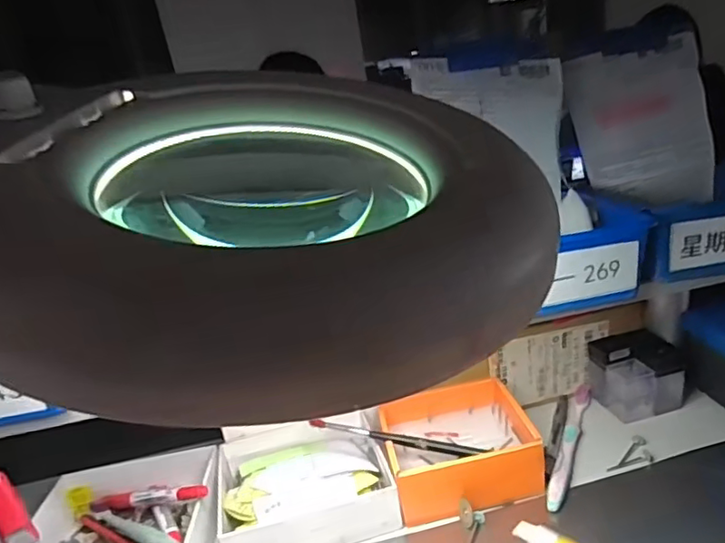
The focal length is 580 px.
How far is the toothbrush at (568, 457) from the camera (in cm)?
52.4
